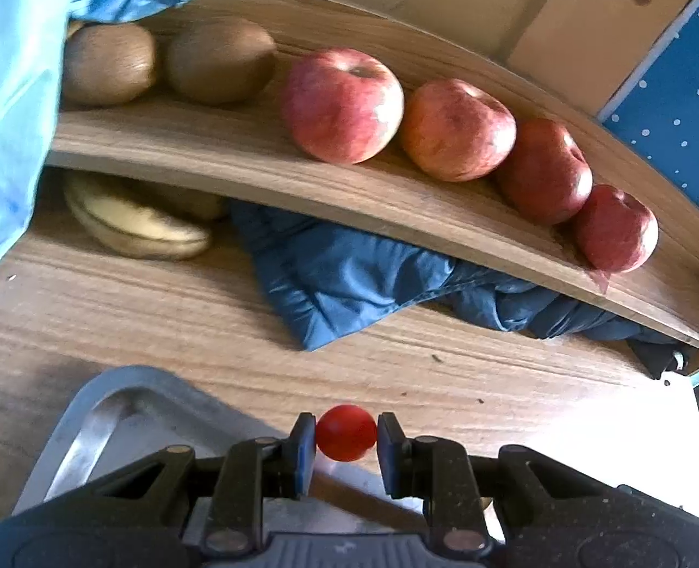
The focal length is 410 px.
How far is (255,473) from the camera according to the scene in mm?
79

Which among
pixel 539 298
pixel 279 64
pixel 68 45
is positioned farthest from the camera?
pixel 539 298

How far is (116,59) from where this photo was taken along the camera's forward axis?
6.37 inches

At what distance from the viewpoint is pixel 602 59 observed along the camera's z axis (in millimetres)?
212

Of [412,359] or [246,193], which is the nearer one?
[246,193]

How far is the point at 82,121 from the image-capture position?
0.570 ft

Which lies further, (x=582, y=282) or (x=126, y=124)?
(x=582, y=282)

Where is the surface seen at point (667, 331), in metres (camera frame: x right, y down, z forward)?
(0.283, 0.034, 0.275)

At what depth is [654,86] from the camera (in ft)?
0.705

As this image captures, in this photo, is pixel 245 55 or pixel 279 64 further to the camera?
pixel 279 64

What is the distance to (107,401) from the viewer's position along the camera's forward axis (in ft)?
0.507

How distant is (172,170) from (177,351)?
9.3cm

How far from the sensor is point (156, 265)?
217 mm

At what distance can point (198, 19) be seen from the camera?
0.606ft

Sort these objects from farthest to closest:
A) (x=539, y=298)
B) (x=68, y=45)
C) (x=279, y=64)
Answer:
(x=539, y=298) > (x=279, y=64) > (x=68, y=45)

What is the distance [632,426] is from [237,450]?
13.72 inches

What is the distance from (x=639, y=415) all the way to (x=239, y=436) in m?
0.346

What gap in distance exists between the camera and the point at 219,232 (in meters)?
0.242

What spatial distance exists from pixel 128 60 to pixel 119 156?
5.6cm

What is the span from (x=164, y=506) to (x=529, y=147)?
25.1 cm

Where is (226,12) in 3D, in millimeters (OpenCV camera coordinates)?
(-72, -164, 192)

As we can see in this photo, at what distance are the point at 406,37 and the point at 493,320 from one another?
0.650ft

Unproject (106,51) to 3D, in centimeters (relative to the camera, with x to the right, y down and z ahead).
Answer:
(-12.5, -12.6, 15.8)
